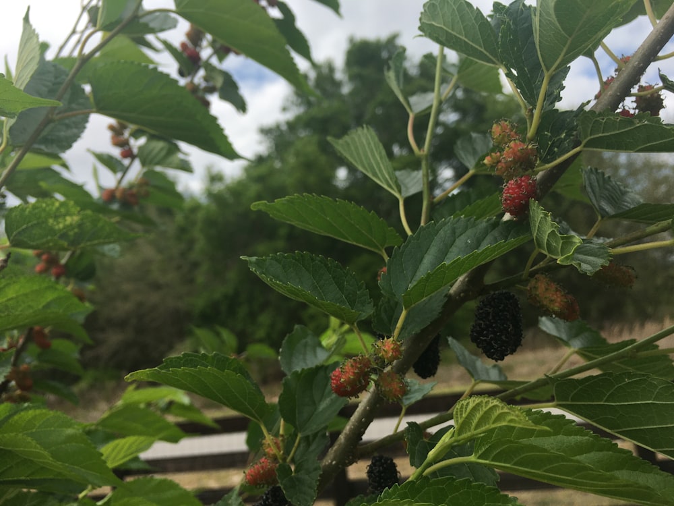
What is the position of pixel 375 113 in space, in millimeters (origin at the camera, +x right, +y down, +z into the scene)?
(626, -2249, 7805)

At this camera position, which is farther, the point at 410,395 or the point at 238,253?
the point at 238,253

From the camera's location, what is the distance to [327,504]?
194cm

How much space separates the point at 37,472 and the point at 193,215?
27.0 ft

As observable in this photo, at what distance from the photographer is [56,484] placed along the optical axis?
372 mm

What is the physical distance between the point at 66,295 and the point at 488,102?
7.83 m

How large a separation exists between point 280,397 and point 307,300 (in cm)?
11

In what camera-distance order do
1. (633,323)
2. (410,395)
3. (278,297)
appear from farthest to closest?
1. (278,297)
2. (633,323)
3. (410,395)

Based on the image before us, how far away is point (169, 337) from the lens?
824 cm

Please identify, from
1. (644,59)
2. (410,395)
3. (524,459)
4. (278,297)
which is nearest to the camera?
(524,459)

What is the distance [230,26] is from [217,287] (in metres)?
7.58

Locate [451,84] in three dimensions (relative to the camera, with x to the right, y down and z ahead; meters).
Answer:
(0.10, -0.14, 0.41)

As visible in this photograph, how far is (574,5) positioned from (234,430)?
56.6 inches

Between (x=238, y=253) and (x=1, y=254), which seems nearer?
(x=1, y=254)

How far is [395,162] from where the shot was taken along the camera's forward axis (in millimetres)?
6387

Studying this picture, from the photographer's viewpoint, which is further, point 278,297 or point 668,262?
point 278,297

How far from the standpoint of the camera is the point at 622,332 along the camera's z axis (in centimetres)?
467

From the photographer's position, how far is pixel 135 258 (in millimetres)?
8344

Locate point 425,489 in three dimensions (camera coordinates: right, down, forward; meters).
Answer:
(0.04, 0.10, 0.20)

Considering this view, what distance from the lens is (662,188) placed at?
18.5ft

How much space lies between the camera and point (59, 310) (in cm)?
39

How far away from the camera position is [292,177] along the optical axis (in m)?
7.35

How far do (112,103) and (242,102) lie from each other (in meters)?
0.26
